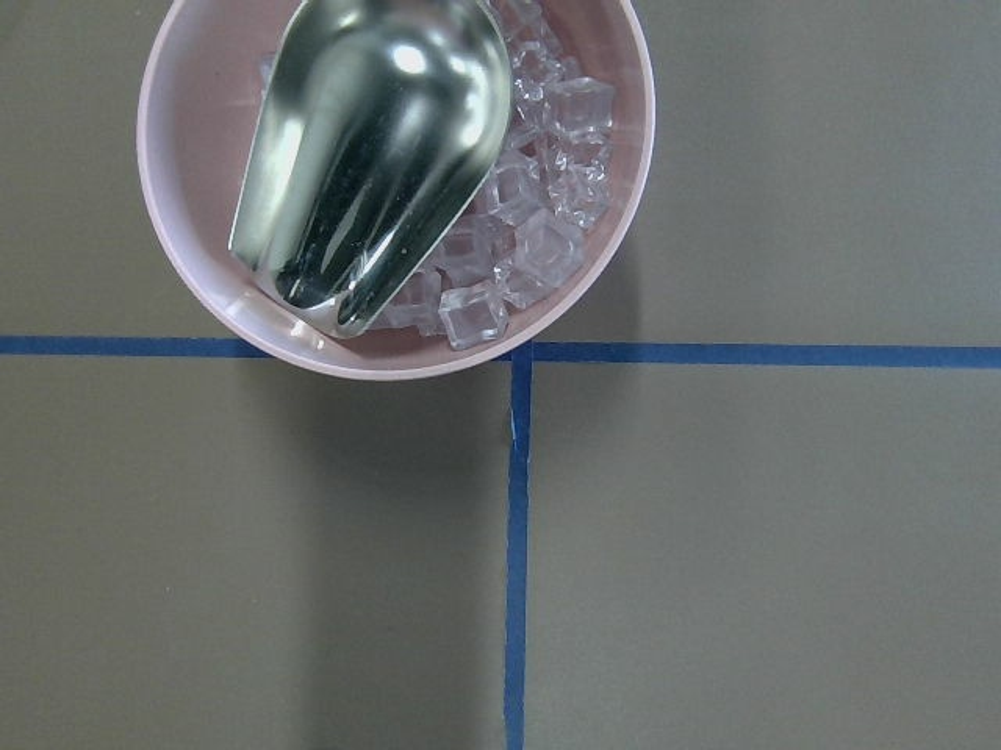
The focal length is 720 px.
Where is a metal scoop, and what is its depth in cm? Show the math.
Location: (376, 147)
Edge pixels: (257, 124), (477, 187)
Span in the image = sqrt((477 - 257)**2 + (187 - 124)**2) = 229 px
Actual span ~ 9.4 cm
Depth = focal length * actual span / span in the image = 720 * 9.4 / 229 = 29.6 cm
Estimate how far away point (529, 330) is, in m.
0.267
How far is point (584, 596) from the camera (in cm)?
35.0
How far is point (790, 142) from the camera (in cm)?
35.3
